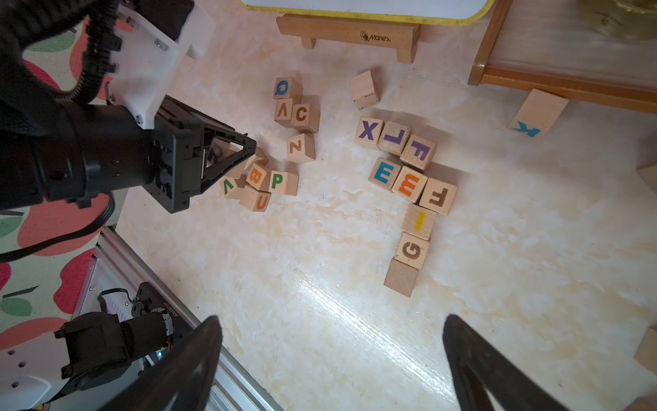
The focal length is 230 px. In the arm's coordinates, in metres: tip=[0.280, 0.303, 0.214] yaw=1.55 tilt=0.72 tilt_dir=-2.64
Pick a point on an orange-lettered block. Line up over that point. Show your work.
Orange-lettered block: at (411, 180)
Where the gripper would land: (393, 272)
Gap right in the image ≈ 0.023 m
Gap up in the image ≈ 0.092 m
Image right, in the arm's axes = (cos(yaw), sin(yaw)) = (cos(1.55), sin(1.55)) = (0.021, 1.000)
Image up, in the arm's axes = (-sin(yaw), cos(yaw)) = (-1.000, 0.021)
Move = gap right × image right + gap up × image up = 0.023 × (0.021, 1.000) + 0.092 × (-1.000, 0.021) = (-0.092, 0.025) m
Goal = tip + move = (0.280, 0.303) + (-0.092, 0.025) = (0.188, 0.328) m
Length of the move = √((-0.092)² + 0.025²) = 0.095 m
Lined up already (within 0.02 m)? 0.095 ≥ 0.02, so no
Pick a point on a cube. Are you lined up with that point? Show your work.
Cube: at (541, 109)
Where the gripper would land: (393, 272)
Gap right in the image ≈ 0.140 m
Gap up in the image ≈ 0.147 m
Image right, in the arm's axes = (cos(yaw), sin(yaw)) = (cos(1.55), sin(1.55)) = (0.021, 1.000)
Image up, in the arm's axes = (-sin(yaw), cos(yaw)) = (-1.000, 0.021)
Move = gap right × image right + gap up × image up = 0.140 × (0.021, 1.000) + 0.147 × (-1.000, 0.021) = (-0.144, 0.143) m
Goal = tip + move = (0.280, 0.303) + (-0.144, 0.143) = (0.136, 0.446) m
Length of the move = √((-0.144)² + 0.143²) = 0.203 m
Lined up (within 0.02 m)? 0.203 ≥ 0.02, so no
